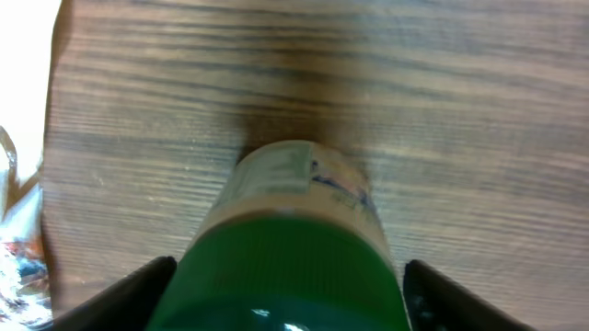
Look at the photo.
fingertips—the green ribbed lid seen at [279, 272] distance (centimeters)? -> approximately 3.5cm
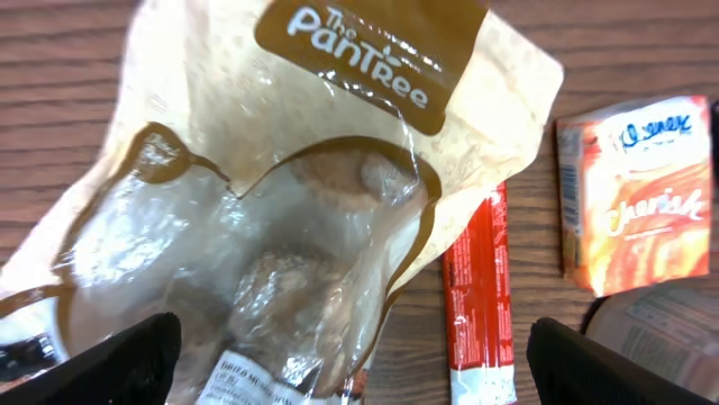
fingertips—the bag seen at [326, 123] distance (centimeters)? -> approximately 6.9cm
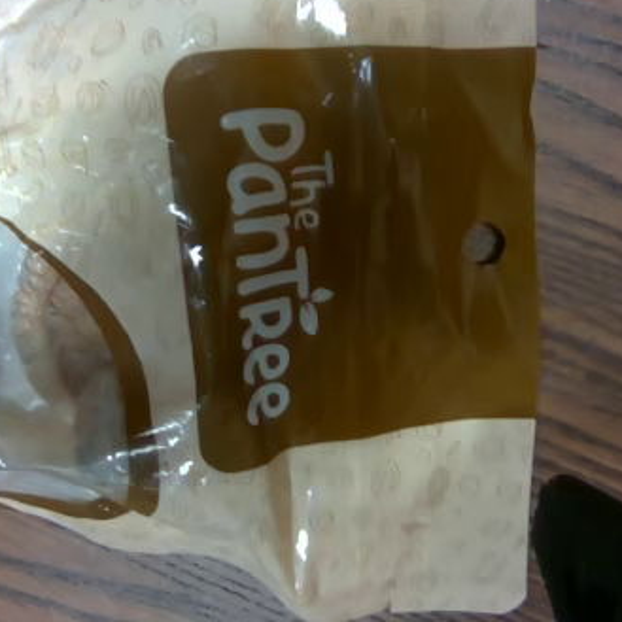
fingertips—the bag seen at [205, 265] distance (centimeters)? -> approximately 3.7cm
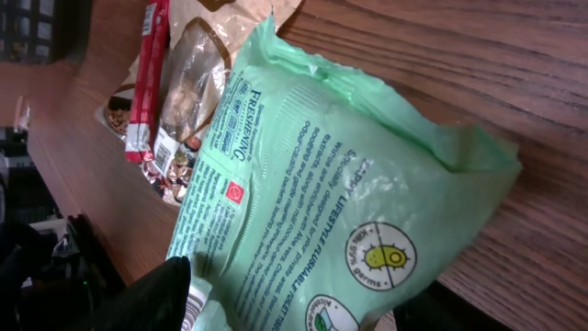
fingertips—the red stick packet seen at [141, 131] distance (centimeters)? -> approximately 21.8cm
